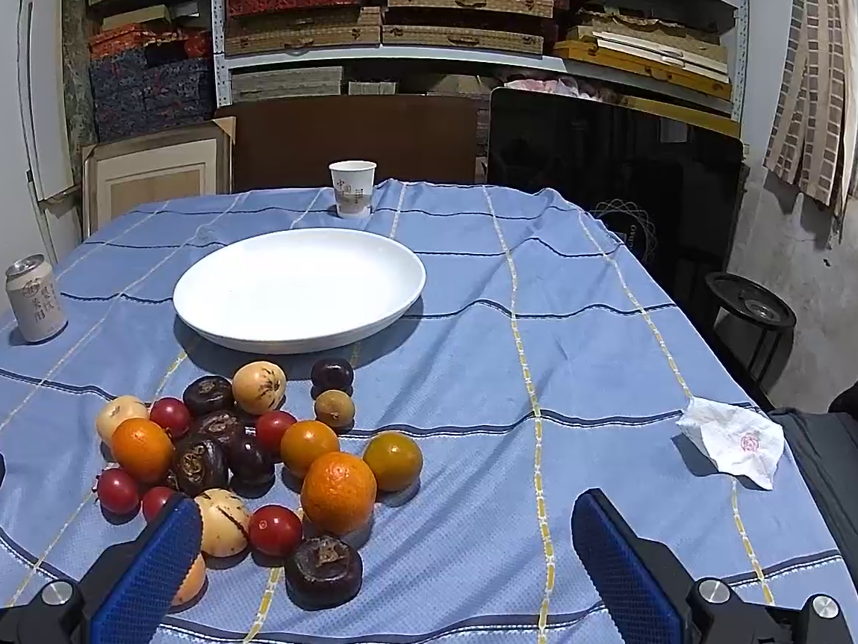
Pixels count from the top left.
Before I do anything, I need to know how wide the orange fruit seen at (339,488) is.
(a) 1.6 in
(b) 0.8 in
(a) 1.6 in
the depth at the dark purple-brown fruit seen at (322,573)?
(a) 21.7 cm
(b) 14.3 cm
(a) 21.7 cm
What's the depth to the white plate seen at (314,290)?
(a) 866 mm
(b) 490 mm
(b) 490 mm
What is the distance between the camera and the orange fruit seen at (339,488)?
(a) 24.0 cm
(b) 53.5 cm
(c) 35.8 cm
(a) 24.0 cm
